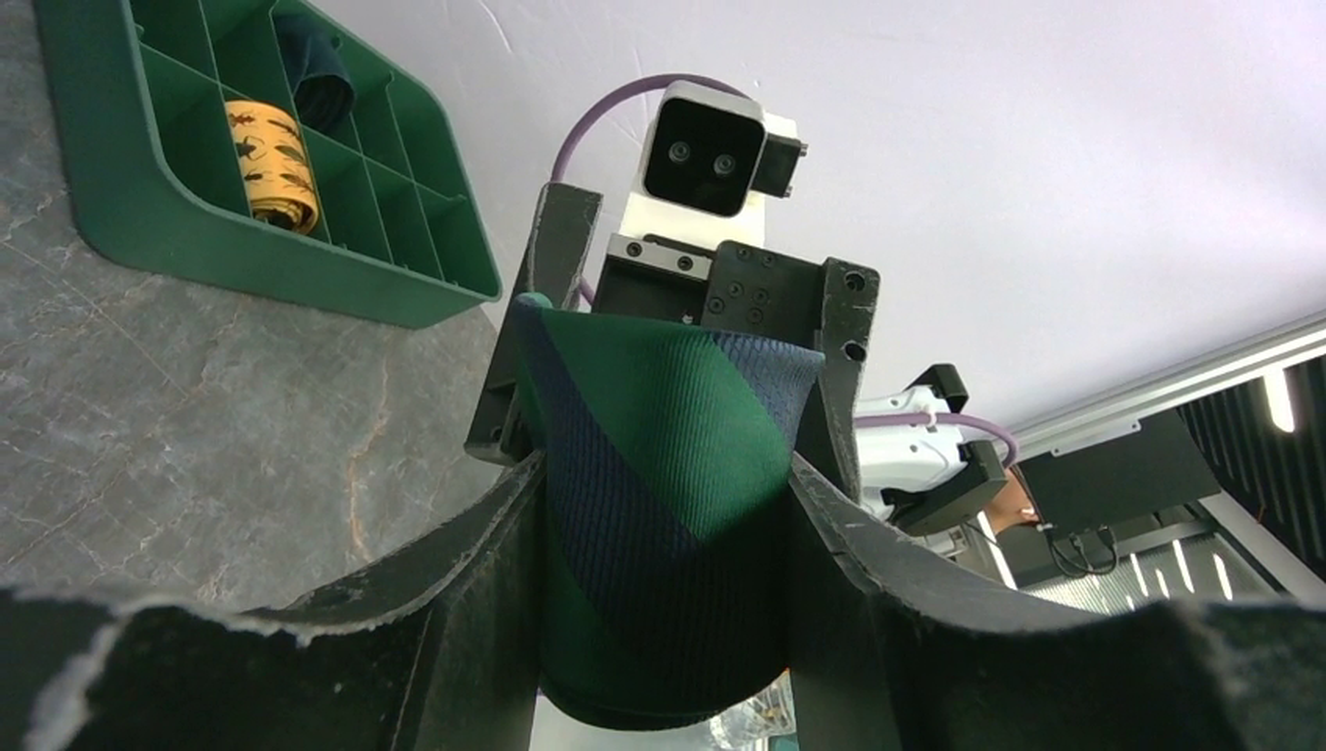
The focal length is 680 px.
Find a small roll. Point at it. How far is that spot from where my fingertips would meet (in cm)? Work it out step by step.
Where the fingertips would meet: at (665, 462), depth ≈ 14.9 cm
Small roll: at (265, 129), depth ≈ 43.0 cm
Forward = object depth - fingertip depth = 43.0 - 14.9 = 28.1 cm
Right of the fingertips ≈ -26.1 cm
Down from the fingertips ≈ -17.8 cm
Total distance = sqrt(forward^2 + right^2 + down^2) = sqrt(28.1^2 + (-26.1)^2 + (-17.8)^2) = 42.3 cm
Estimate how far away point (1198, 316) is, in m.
0.712
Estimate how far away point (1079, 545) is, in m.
0.892
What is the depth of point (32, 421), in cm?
32.0
